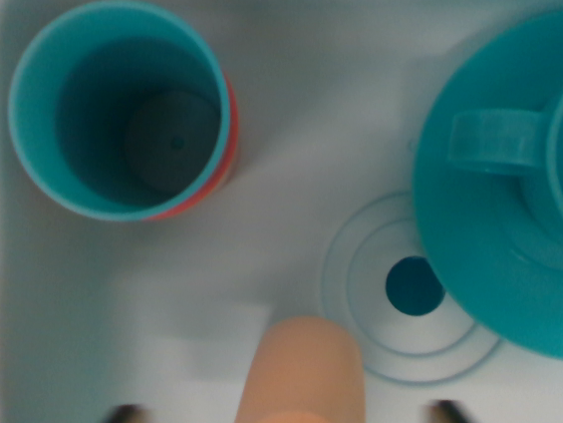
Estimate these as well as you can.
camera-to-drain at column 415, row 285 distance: 18.6 centimetres
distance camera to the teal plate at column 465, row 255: 17.5 centimetres
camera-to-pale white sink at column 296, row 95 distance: 18.2 centimetres
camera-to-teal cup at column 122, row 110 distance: 16.0 centimetres
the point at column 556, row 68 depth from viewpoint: 17.2 centimetres
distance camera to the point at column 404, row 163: 18.4 centimetres
